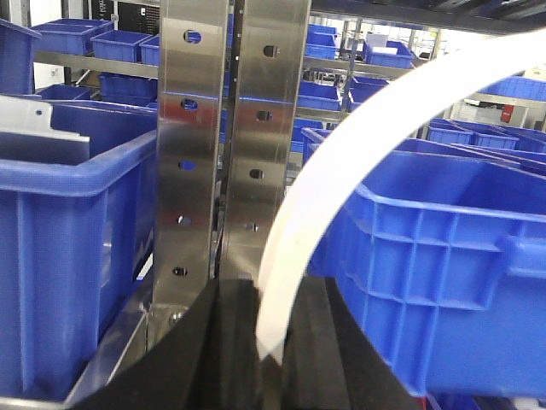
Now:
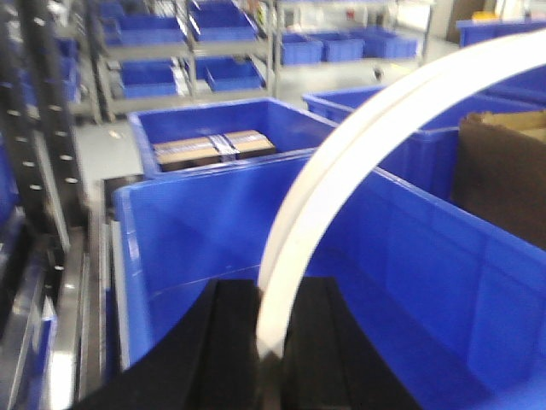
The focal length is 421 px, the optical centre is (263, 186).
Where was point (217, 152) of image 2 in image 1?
hidden
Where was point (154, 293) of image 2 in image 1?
hidden
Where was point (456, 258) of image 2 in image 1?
out of view
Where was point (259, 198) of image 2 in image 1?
[405, 184]
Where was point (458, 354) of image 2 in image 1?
out of view
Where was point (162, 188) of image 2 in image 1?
hidden
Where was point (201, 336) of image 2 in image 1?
on the gripper
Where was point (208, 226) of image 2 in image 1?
hidden
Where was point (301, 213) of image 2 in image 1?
moved
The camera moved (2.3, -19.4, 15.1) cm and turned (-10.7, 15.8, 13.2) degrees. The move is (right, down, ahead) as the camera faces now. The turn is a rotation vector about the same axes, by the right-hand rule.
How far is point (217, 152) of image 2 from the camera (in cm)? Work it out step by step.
Match in image 1: hidden, so can't triangulate
Depth ≈ 90.6 cm
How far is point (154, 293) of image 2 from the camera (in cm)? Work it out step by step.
Match in image 1: hidden, so can't triangulate
Depth ≈ 58.9 cm
